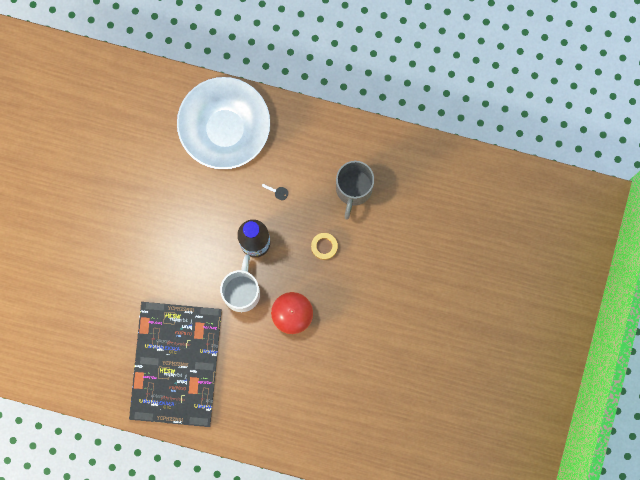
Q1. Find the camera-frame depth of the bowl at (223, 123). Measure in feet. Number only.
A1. 12.6

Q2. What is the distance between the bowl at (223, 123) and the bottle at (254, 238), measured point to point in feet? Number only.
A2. 1.1

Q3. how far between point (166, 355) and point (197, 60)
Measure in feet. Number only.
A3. 3.8

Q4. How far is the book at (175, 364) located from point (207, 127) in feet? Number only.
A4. 1.6

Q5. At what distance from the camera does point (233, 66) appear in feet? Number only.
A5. 15.4

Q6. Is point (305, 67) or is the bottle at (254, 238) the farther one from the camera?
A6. point (305, 67)

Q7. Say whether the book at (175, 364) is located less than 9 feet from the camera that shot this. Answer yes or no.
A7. no

